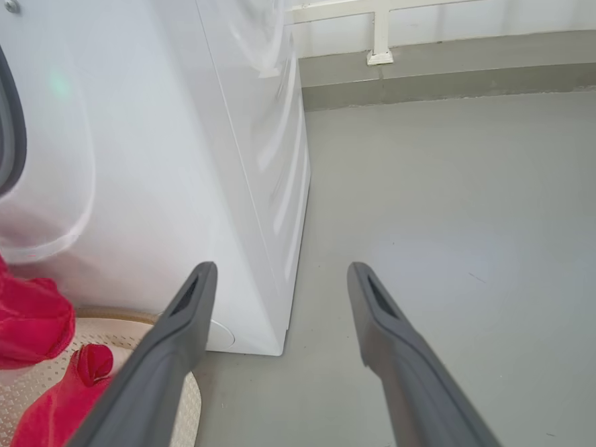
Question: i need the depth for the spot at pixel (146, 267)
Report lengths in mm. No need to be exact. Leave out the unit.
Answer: 336

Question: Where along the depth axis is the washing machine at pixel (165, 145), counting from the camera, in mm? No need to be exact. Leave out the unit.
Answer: 230

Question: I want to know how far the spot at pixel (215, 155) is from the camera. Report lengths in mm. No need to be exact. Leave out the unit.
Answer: 245

